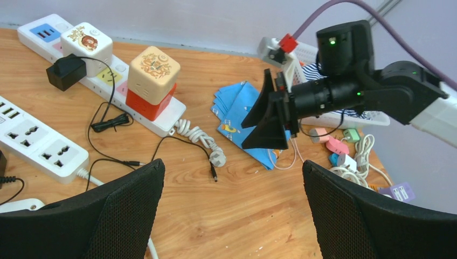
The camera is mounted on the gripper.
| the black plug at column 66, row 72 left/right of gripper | Left. |
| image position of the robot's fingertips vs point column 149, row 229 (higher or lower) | Higher. |
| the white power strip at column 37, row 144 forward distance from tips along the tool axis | 4.1 in. |
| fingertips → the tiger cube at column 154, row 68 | 9.3 in. |
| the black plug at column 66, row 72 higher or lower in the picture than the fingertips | Higher. |
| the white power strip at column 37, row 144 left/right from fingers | 10.7 in left. |
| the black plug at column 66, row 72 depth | 13.7 in. |
